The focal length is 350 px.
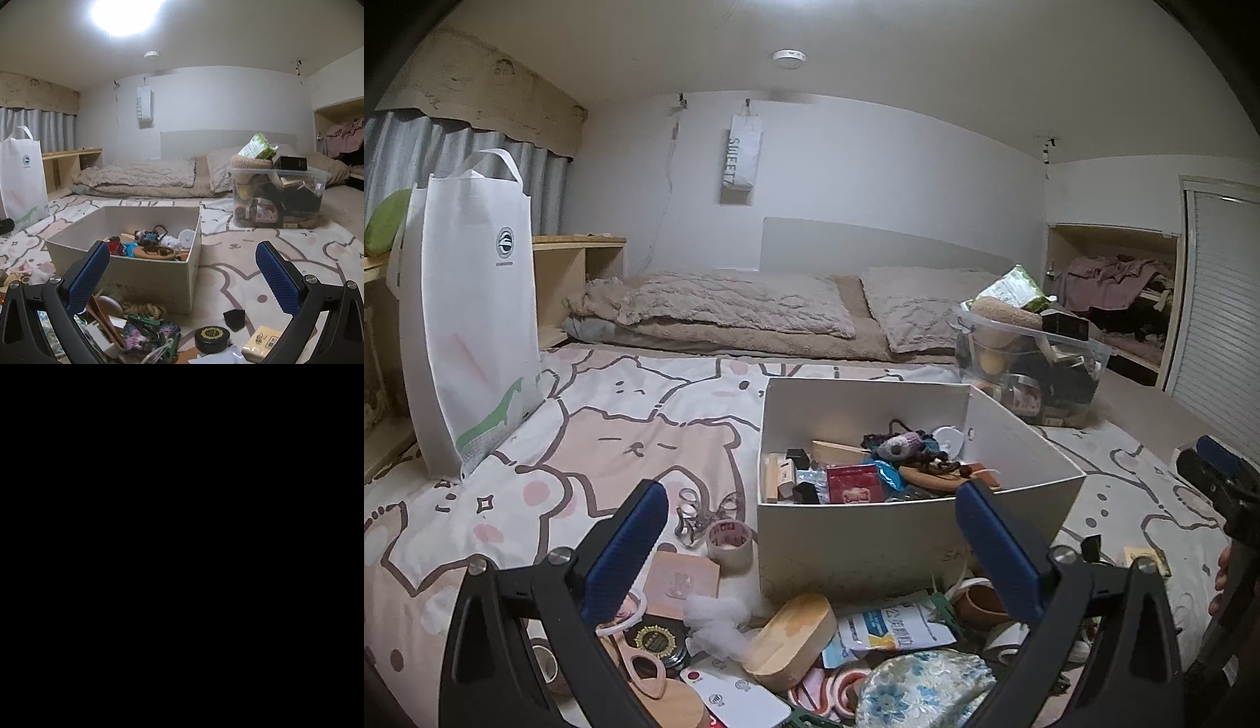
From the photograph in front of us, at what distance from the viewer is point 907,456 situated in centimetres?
38.6

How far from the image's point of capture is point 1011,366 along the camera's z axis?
609 mm

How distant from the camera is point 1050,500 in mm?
239

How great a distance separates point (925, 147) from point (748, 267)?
2.994 ft

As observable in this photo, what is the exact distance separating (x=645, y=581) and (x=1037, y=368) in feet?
2.394

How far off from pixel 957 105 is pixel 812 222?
80.5cm

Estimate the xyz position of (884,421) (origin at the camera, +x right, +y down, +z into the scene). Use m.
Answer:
(0.108, 0.054, 0.481)

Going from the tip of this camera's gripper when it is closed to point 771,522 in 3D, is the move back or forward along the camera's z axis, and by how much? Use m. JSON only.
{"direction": "forward", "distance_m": 0.084}

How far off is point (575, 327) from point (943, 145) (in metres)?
1.562

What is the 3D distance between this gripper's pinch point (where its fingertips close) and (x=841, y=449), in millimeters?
314

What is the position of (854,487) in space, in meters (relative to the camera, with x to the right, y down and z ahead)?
(0.047, 0.107, 0.339)

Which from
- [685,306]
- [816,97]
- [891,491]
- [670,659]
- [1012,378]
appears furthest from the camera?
[816,97]

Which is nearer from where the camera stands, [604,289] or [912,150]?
[604,289]

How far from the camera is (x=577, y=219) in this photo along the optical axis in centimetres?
106.9

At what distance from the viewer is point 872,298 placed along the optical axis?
1136mm

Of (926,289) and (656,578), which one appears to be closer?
(656,578)

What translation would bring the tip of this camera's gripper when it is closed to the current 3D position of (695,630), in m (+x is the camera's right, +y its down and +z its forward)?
(-0.076, 0.132, 0.049)

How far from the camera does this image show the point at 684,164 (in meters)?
1.066

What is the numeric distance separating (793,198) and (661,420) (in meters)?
1.025

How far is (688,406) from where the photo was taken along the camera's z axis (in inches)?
22.90

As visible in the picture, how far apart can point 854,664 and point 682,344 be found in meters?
0.842

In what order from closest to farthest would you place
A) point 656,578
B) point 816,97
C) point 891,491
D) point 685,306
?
point 656,578 → point 891,491 → point 685,306 → point 816,97

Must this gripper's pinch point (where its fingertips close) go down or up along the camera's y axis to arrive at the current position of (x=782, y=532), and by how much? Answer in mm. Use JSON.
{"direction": "down", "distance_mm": 66}

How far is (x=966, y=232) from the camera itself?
4.266 ft

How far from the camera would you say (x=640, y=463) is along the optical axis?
1.349 ft

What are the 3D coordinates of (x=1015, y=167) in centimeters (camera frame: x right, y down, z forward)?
(99.4, -104.3, 118.9)

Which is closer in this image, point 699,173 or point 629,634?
point 629,634
